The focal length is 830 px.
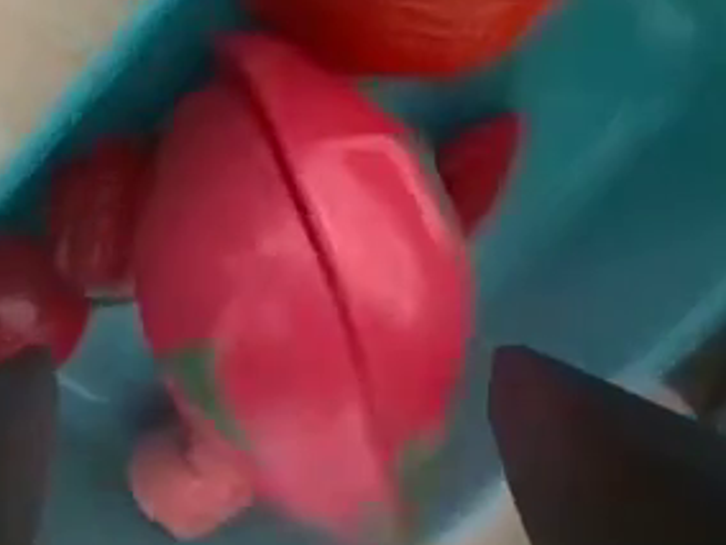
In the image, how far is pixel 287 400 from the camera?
0.333 ft

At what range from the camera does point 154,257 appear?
0.341ft

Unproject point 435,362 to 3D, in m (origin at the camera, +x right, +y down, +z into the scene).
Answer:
(0.008, 0.011, 0.103)

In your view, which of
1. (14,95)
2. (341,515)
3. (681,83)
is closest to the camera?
(341,515)

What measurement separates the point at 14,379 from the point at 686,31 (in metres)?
0.12

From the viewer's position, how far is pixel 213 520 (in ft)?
0.49

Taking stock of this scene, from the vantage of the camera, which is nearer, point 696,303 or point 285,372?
point 285,372

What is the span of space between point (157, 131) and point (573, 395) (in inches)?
3.13

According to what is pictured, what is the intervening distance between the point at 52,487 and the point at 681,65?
0.434ft

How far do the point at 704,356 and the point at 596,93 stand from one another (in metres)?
0.07

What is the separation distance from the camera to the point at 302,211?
94 millimetres

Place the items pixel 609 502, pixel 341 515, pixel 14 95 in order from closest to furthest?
pixel 609 502 → pixel 341 515 → pixel 14 95

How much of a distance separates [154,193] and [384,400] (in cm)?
4.0

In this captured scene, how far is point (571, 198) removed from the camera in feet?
0.54

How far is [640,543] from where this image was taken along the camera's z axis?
84 mm

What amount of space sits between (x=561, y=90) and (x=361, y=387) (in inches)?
3.17

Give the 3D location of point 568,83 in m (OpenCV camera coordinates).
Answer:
(0.036, -0.034, 0.154)

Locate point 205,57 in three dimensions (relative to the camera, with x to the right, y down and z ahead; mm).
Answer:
(-26, -36, 133)

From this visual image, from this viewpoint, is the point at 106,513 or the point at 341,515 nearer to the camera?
the point at 341,515

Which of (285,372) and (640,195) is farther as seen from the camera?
(640,195)

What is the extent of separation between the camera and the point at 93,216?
0.12m

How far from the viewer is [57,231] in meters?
0.13

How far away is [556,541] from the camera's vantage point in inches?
3.85
